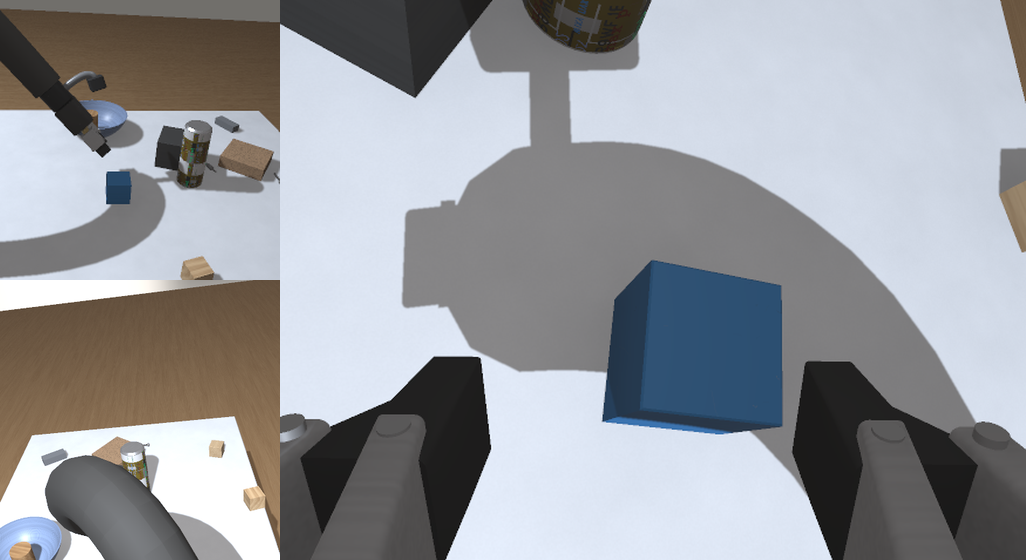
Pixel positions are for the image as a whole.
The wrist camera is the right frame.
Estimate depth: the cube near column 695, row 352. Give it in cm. About 16.0 centimeters from the camera.
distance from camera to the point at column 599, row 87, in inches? Estimated at 9.2 inches.
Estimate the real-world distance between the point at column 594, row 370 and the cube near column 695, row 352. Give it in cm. Close to 4.9 centimeters.
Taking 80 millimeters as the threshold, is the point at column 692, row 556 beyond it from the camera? Yes.
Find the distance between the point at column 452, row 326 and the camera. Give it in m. It's 0.183 meters away.
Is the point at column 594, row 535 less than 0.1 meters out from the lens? No.
